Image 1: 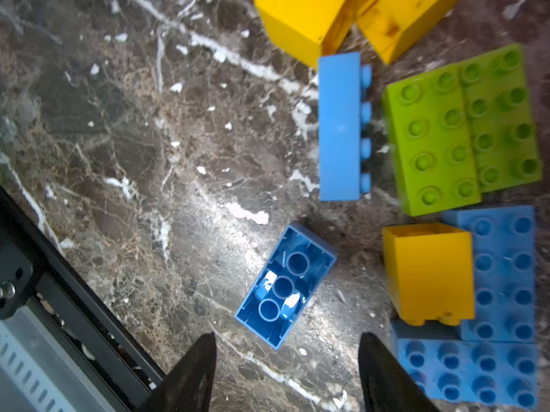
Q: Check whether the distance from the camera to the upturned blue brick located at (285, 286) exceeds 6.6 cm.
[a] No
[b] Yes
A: [b]
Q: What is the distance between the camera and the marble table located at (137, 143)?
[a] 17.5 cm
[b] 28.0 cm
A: [a]
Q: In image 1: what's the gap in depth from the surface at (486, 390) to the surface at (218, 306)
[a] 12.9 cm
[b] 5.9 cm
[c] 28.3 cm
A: [b]
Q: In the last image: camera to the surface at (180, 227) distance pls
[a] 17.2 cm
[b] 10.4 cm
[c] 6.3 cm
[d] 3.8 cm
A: [a]
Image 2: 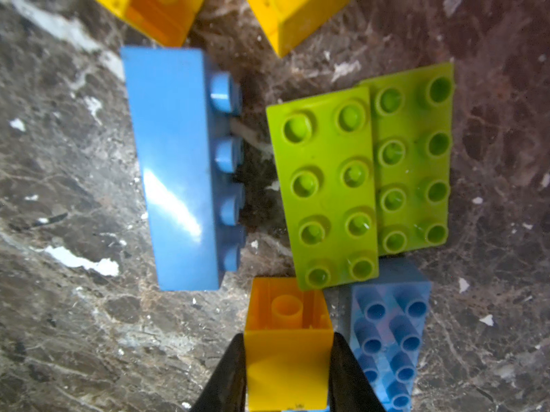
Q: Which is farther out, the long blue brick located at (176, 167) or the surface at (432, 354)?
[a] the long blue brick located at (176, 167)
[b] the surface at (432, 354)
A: [b]
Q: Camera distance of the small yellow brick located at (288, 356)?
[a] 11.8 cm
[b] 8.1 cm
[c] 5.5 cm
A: [b]
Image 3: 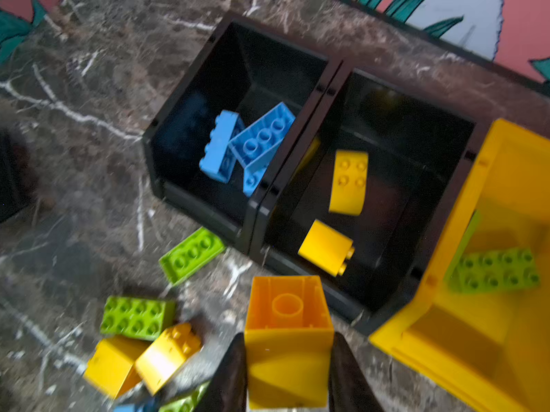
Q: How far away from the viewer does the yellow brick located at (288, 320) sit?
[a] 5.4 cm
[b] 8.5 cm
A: [b]
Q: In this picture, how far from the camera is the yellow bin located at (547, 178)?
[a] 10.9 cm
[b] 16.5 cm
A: [b]
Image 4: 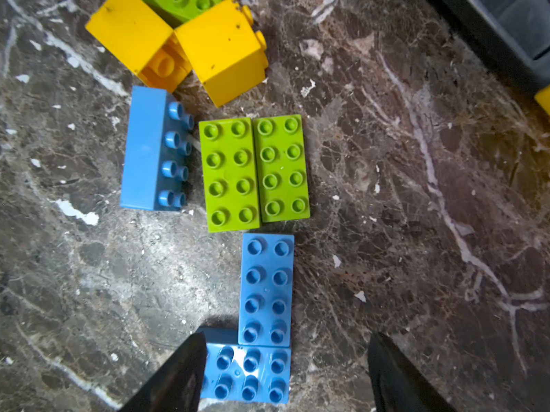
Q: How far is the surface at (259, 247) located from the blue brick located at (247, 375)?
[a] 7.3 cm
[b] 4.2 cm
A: [a]
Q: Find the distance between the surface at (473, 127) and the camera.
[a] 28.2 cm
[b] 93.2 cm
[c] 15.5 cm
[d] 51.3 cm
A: [c]
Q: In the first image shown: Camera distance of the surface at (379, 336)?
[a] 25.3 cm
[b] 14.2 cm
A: [b]
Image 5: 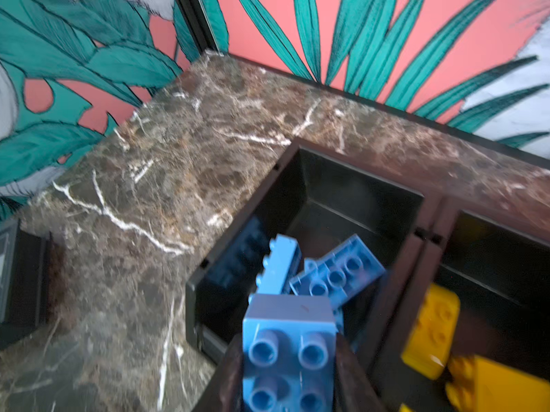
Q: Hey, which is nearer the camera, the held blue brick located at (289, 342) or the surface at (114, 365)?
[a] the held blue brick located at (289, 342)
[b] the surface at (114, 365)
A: [a]
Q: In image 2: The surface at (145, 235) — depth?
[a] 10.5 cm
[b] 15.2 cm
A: [a]
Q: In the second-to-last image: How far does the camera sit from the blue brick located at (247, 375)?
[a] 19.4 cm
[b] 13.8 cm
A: [b]
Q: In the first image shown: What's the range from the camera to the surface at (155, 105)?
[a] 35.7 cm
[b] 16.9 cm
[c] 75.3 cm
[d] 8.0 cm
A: [b]
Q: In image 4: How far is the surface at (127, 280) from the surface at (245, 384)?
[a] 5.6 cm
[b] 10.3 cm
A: [b]
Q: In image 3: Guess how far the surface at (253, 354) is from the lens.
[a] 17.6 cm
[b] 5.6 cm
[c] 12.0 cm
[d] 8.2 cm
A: [d]
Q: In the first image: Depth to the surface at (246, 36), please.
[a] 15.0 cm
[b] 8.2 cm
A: [a]
